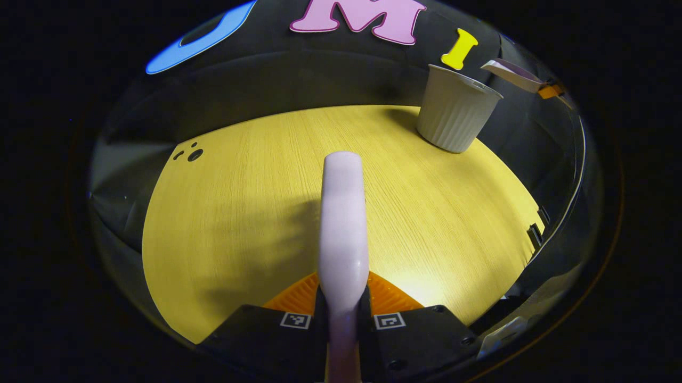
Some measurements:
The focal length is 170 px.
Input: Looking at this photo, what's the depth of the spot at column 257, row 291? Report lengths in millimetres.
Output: That's 176 millimetres.
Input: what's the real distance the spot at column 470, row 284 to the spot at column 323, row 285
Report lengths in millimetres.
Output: That's roughly 272 millimetres.
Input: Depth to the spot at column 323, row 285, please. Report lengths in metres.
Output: Its depth is about 0.10 metres.
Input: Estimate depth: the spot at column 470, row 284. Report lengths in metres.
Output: Approximately 0.19 metres.
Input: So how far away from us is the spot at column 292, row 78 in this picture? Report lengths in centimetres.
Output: Around 31 centimetres.
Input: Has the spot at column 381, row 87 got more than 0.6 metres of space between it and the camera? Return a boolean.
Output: false
